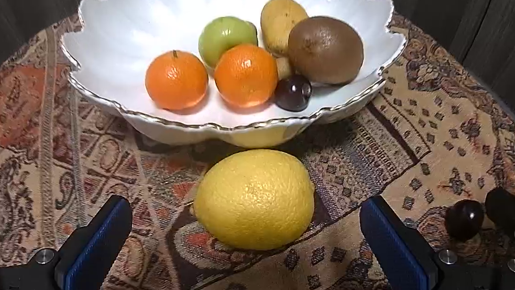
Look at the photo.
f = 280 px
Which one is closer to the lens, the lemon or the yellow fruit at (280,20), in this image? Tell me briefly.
The nearer one is the lemon.
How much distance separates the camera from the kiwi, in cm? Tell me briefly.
18 cm, roughly.
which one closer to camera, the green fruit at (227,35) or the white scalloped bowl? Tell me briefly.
Going with the green fruit.
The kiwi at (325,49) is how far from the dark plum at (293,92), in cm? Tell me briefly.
They're about 4 cm apart.
